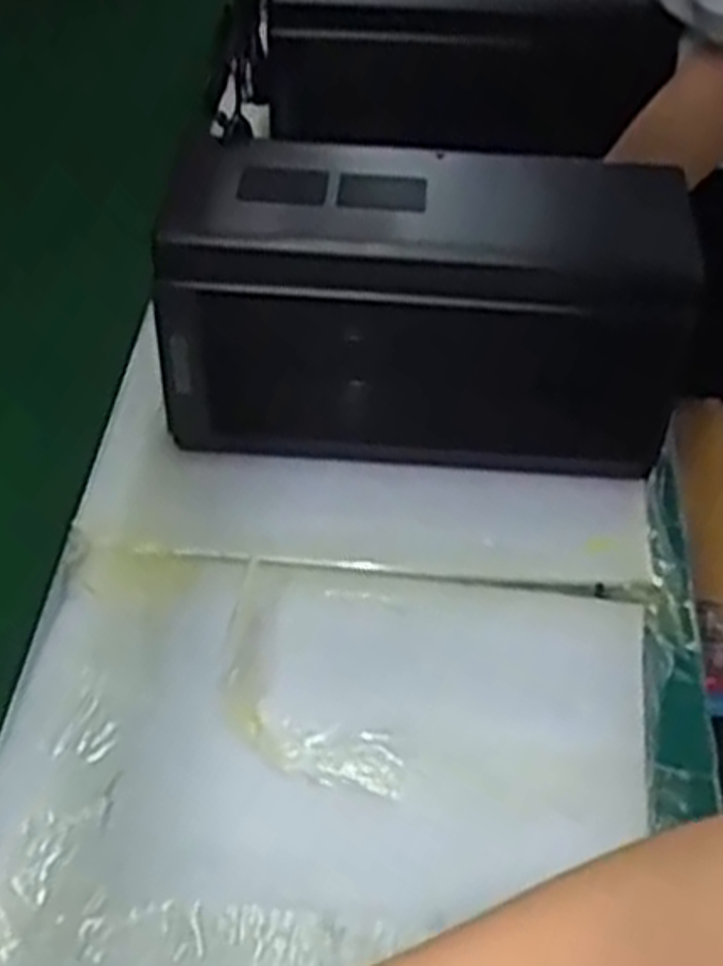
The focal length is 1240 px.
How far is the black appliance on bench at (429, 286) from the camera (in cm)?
86.9
